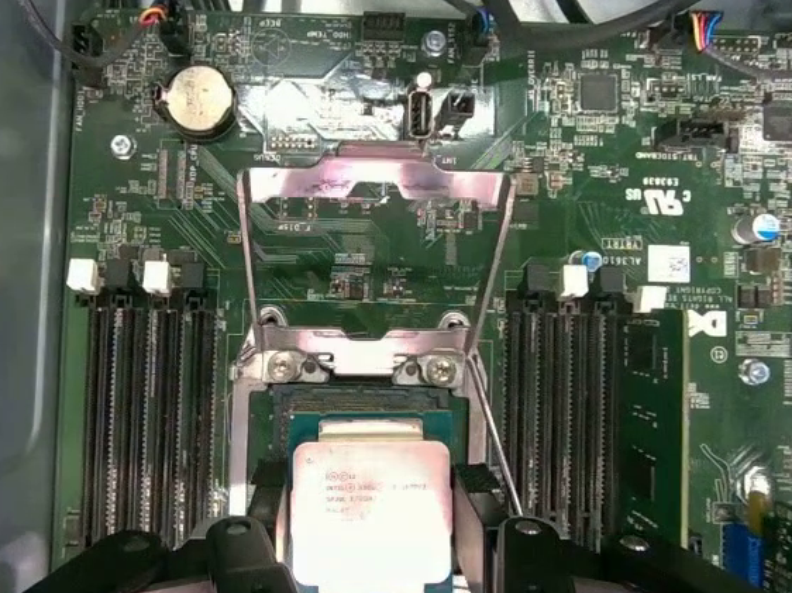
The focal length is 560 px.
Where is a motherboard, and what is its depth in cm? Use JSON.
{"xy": [343, 219], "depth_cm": 17.2}
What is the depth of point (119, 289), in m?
0.158
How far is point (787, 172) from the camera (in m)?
0.174
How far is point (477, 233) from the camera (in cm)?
17.2
